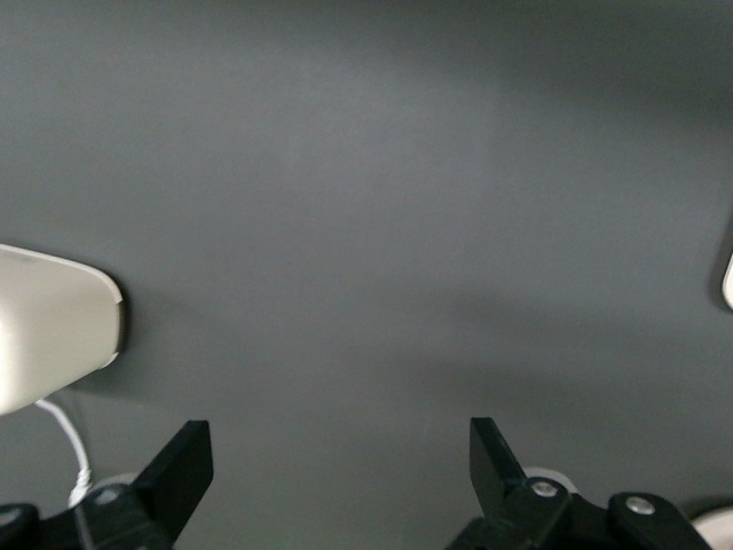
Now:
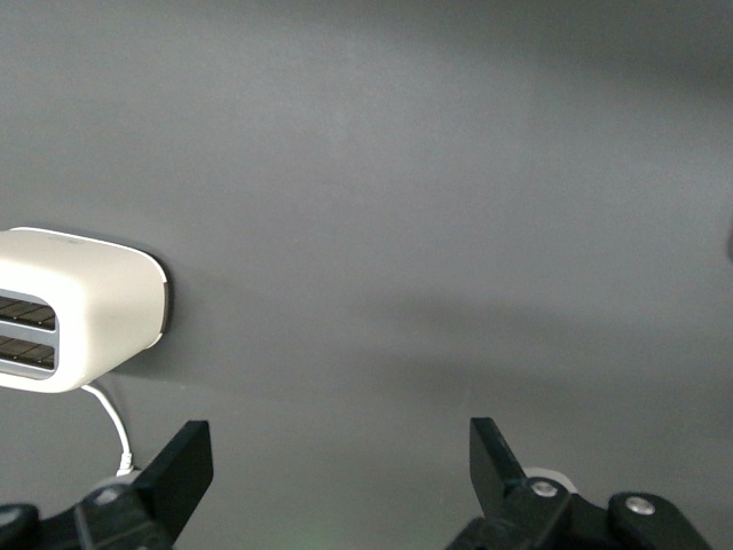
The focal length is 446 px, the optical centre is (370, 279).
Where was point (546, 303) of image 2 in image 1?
[509, 336]
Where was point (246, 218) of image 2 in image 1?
[202, 239]
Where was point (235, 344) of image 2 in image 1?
[191, 365]
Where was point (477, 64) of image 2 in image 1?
[435, 86]
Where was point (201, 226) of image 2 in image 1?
[157, 245]
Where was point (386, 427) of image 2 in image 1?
[343, 457]
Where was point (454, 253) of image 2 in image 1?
[412, 281]
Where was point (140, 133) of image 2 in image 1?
[97, 151]
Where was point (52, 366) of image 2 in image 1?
out of view
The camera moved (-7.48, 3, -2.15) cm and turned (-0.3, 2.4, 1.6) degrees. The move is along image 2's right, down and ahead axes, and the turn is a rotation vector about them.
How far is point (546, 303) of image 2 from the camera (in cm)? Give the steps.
Match in image 1: (509, 336)
Lens distortion: small
Corrected for the turn = (509, 336) rotated by (0.3, -2.4, -1.6) degrees = (490, 329)
Parallax in x = 490 - 546 = -56 px
Pixels from centre = 490 - 370 = 120 px
Depth = (focal length × move right - pixels from centre × move ahead) / parallax = (446 × (-7.48) - 120 × (-2.15)) / (-56) = (-3336.08 - (-258)) / (-56) = -3078.08 / (-56) = 55.0 cm
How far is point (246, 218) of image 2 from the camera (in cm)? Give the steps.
Match in image 1: (202, 239)
Lens distortion: small
Corrected for the turn = (202, 239) rotated by (0.3, -2.4, -1.6) degrees = (179, 241)
Parallax in x = 179 - 246 = -67 px
Pixels from centre = 179 - 370 = -191 px
Depth = (focal length × move right - pixels from centre × move ahead) / parallax = (446 × (-7.48) - (-191) × (-2.15)) / (-67) = (-3336.08 - 410.65) / (-67) = -3746.73 / (-67) = 55.9 cm
